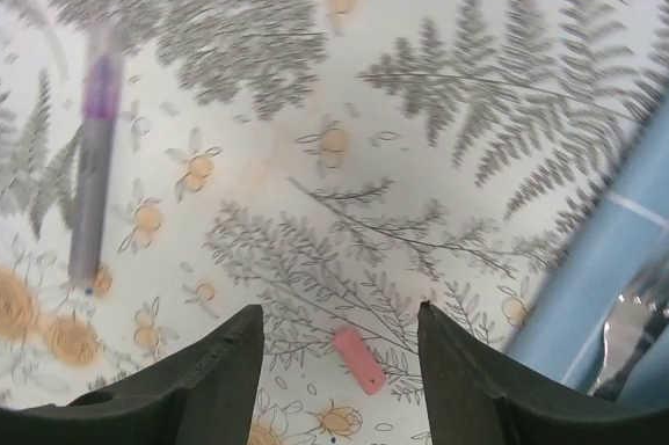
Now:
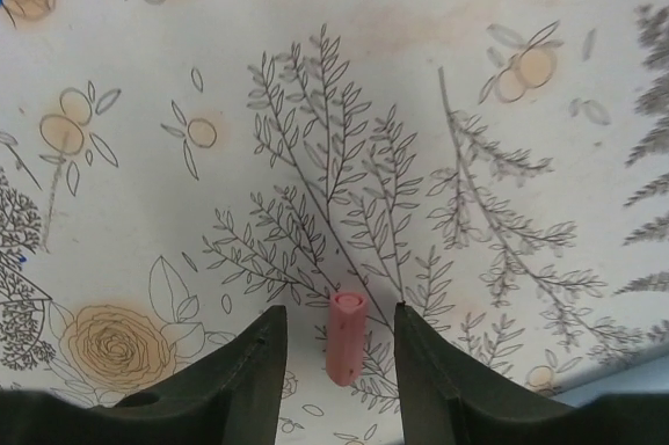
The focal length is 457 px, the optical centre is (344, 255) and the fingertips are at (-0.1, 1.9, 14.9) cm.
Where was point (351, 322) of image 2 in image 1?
[351, 347]
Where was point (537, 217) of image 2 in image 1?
[409, 211]
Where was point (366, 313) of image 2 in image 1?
[361, 337]
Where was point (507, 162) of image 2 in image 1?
[364, 195]
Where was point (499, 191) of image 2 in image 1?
[374, 213]
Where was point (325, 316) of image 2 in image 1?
[339, 355]
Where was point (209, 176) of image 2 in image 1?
[222, 312]
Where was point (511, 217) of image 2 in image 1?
[394, 222]
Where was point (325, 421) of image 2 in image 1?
[397, 431]
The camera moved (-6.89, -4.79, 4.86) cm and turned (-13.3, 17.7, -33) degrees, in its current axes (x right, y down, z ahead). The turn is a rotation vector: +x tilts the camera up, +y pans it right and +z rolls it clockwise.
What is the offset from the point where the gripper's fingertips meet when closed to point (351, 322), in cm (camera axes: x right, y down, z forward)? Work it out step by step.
Match in image 1: (351, 347)
Lens distortion: small
With the camera's turn undone = (351, 347) rotated by (13.3, -17.7, 33) degrees = (191, 194)
Shift in x = 191 - 351 = -160 px
Pixels from centre = 191 - 344 = -153 px
Depth = (focal length * move right - pixels from centre * move ahead) / shift = (457 * (-6.89) - (-153) * 4.86) / (-160) = (-3148.73 - (-743.58)) / (-160) = -2405.15 / (-160) = 15.0 cm
Right of the camera = (x - centre x) * depth / focal length = (351 - 344) * 15.0 / 457 = 0.2 cm
Down from the camera = (y - centre y) * depth / focal length = (322 - 255) * 15.0 / 457 = 2.2 cm
From the fingertips = (right, down, depth) - fingertips = (0.2, 2.2, 15.0) - (-0.1, 1.9, 14.9) = (0.3, 0.3, 0.1) cm
Between the fingers? yes
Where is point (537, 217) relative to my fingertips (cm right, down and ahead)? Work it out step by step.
Match in image 1: (409, 211)
Lens distortion: small
With the camera's turn undone = (409, 211) rotated by (13.3, -17.7, 33) degrees = (319, 110)
Shift in x = 319 - 537 = -218 px
Pixels from centre = 319 - 344 = -25 px
Depth = (focal length * move right - pixels from centre * move ahead) / shift = (457 * (-6.89) - (-25) * 4.86) / (-218) = (-3148.73 - (-121.5)) / (-218) = -3027.23 / (-218) = 13.9 cm
Right of the camera = (x - centre x) * depth / focal length = (537 - 344) * 13.9 / 457 = 5.9 cm
Down from the camera = (y - centre y) * depth / focal length = (217 - 255) * 13.9 / 457 = -1.2 cm
From the fingertips = (right, down, depth) - fingertips = (5.9, -1.2, 13.9) - (-0.1, 1.9, 14.9) = (6.0, -3.1, -1.0) cm
Between the fingers? no
